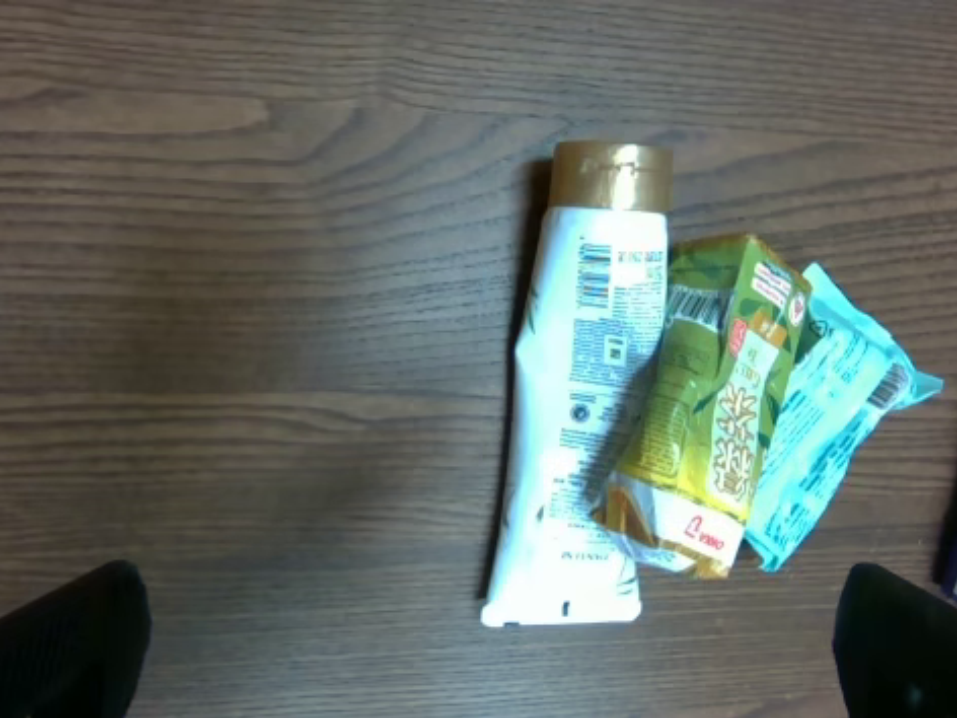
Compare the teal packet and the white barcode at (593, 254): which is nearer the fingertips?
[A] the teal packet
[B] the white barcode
[B] the white barcode
